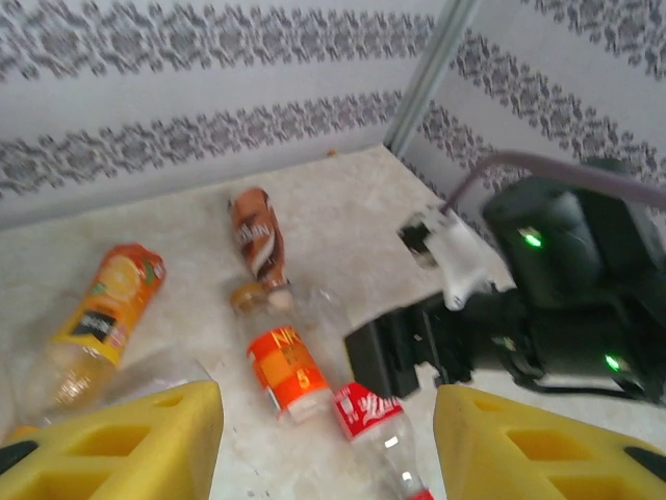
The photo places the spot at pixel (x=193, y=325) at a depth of 0.450 m.
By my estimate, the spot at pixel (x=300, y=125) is 0.659 m from the camera.
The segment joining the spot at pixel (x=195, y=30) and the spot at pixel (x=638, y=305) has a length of 0.471 m.
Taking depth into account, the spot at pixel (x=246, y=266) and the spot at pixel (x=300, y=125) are 0.268 m apart.
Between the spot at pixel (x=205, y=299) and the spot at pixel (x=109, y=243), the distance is 0.136 m.
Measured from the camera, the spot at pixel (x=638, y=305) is 0.196 m away.
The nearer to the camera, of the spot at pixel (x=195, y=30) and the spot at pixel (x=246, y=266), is the spot at pixel (x=195, y=30).
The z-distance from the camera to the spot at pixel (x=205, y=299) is 0.475 m.
